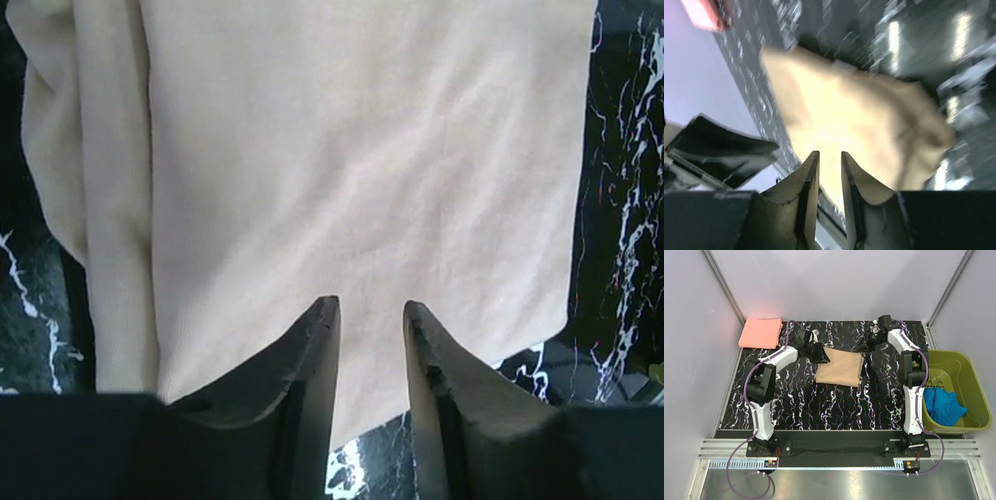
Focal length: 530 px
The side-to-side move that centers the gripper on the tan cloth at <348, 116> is 0.009 m to the left.
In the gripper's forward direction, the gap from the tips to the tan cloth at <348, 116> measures 0.071 m.
